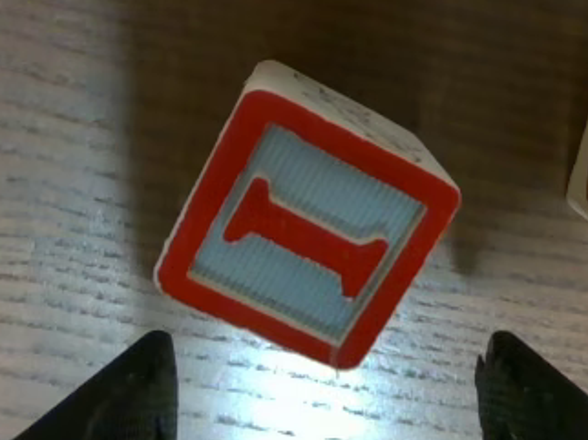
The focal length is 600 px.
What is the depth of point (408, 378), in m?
0.116
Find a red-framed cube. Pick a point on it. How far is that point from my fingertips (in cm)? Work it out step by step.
Where the fingertips would meet: at (317, 367), depth ≈ 9.5 cm
Red-framed cube: at (322, 205), depth ≈ 7.4 cm
Forward = object depth - fingertip depth = 7.4 - 9.5 = -2.1 cm
Right of the fingertips ≈ 0.1 cm
Down from the fingertips ≈ -2.8 cm
Straight-line distance = √(forward² + right² + down²) = √((-2.1)² + 0.1² + (-2.8)²) = 3.5 cm
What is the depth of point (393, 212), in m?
0.074
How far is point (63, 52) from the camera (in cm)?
9.7
